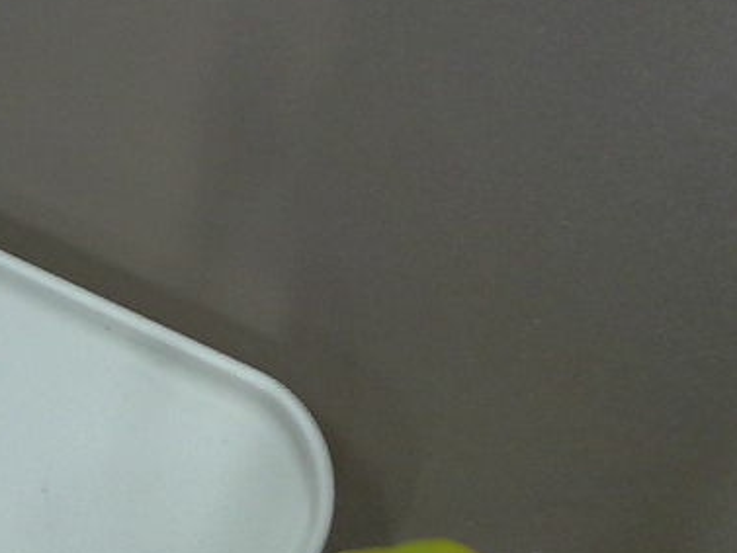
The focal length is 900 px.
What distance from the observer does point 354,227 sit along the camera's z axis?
9.66 inches

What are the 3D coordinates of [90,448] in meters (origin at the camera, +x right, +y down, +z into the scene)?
(-0.082, 0.051, 0.262)

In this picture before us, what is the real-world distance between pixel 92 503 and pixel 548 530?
0.130 metres

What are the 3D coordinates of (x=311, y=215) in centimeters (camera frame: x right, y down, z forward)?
(-1.6, -1.7, 24.8)

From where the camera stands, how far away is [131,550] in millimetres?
259

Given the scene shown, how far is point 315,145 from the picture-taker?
0.247m

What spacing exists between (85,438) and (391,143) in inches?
4.88

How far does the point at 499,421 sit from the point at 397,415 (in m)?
0.027

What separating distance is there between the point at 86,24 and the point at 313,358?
0.386 ft

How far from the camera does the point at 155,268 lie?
0.846ft

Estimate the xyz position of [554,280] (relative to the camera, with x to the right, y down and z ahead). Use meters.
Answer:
(0.048, 0.001, 0.235)

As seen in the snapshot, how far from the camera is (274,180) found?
250 millimetres

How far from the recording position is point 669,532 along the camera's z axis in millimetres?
230

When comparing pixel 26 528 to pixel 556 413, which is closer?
pixel 556 413

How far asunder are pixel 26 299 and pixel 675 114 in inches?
7.39

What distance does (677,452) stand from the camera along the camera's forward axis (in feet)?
0.753

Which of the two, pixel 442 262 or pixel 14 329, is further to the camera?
pixel 14 329

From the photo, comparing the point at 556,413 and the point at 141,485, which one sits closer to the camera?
the point at 556,413

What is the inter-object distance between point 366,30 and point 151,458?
0.441 ft

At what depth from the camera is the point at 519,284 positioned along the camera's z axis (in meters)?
0.237

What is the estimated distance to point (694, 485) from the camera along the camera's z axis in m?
0.229
